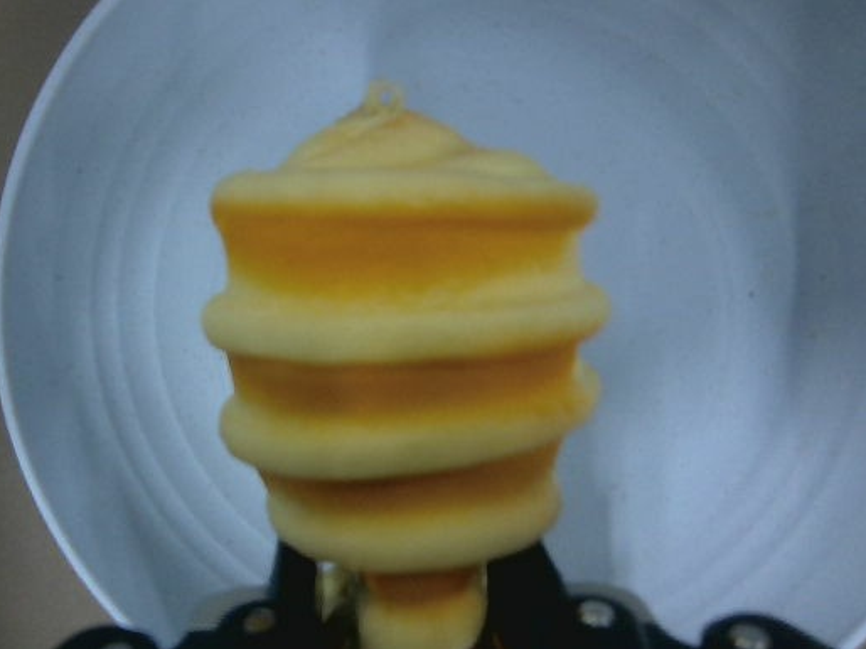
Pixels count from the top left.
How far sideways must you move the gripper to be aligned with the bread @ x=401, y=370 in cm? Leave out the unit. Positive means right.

-0.4

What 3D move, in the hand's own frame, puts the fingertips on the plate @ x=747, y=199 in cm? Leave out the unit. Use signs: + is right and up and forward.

7.5, 7.1, 1.8

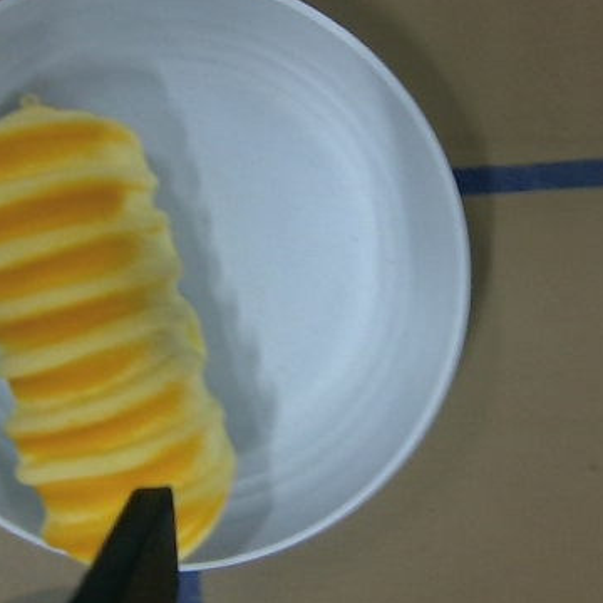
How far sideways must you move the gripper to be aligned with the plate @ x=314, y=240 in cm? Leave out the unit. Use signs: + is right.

-2.4

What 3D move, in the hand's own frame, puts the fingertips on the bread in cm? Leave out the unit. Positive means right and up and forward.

-8.9, 1.8, 7.1

